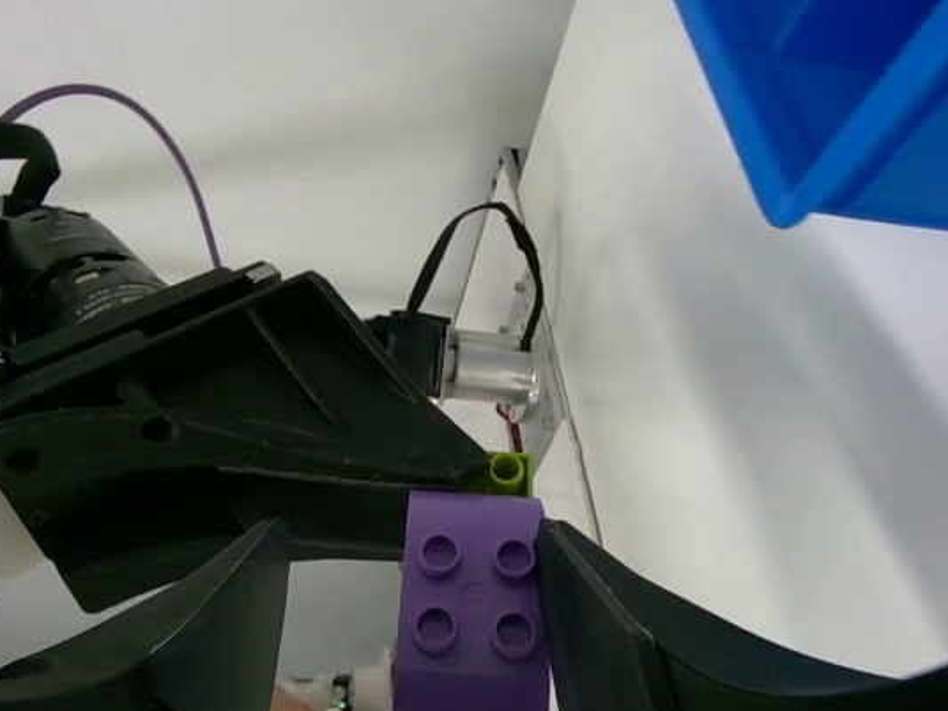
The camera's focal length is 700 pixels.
Which way in the image, up or down, should the robot move the purple brick seen at (x=473, y=664) to put it at the blue tray seen at (x=874, y=160)?

Up

Horizontal direction for moving the purple brick seen at (x=473, y=664) to the blue tray seen at (x=874, y=160)? (left/right)

Right

